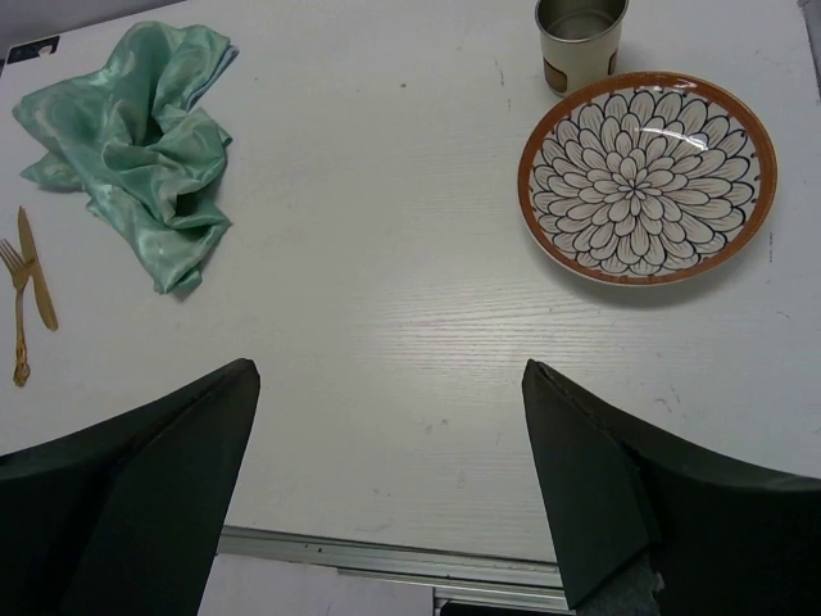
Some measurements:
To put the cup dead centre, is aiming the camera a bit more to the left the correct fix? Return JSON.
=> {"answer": "no"}
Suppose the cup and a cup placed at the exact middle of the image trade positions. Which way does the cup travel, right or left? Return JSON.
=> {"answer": "right"}
